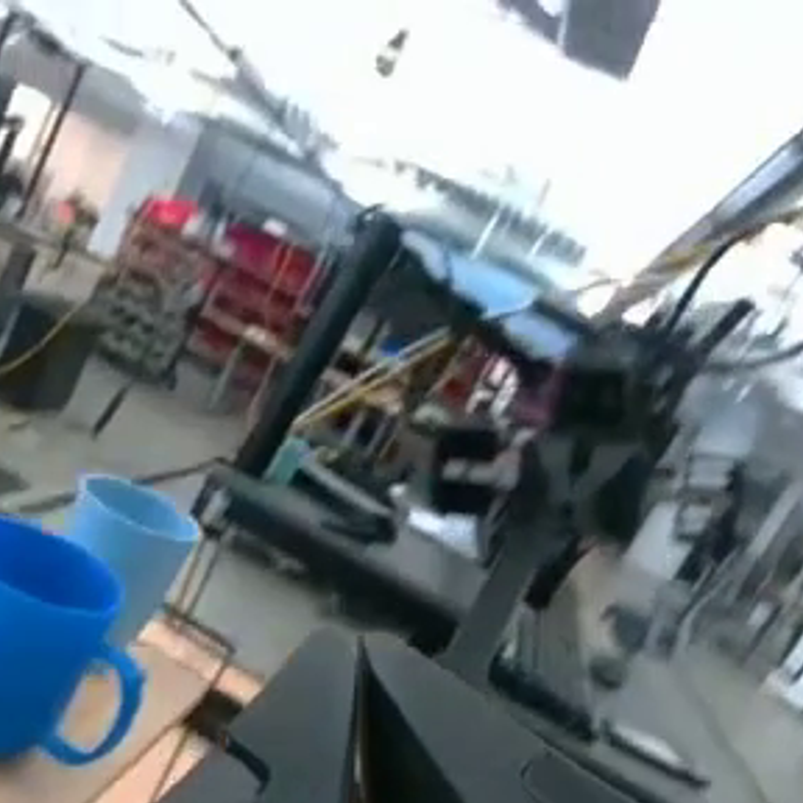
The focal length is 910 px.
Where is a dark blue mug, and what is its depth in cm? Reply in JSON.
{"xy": [26, 598], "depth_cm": 37.4}
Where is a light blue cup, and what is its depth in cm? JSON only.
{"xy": [132, 528], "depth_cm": 49.7}
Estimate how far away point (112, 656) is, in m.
0.40
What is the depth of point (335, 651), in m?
0.10
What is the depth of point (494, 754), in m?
0.07
